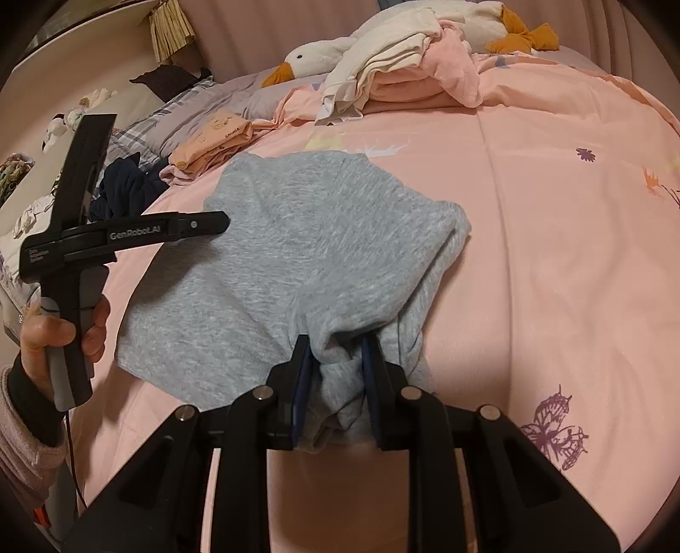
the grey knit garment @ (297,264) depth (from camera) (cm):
15.2
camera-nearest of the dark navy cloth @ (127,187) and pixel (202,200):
pixel (202,200)
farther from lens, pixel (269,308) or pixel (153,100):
pixel (153,100)
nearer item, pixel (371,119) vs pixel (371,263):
pixel (371,263)
